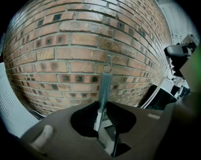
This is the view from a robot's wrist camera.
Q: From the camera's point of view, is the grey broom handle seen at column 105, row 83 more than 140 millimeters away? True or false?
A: False.
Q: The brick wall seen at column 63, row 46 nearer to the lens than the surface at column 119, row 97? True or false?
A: True.
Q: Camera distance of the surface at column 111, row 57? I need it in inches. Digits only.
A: 8.6
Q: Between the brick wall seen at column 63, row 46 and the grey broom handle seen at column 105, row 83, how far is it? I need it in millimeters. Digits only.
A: 223
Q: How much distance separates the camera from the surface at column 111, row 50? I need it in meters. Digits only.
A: 0.202
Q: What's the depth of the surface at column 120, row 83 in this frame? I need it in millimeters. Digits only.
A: 310
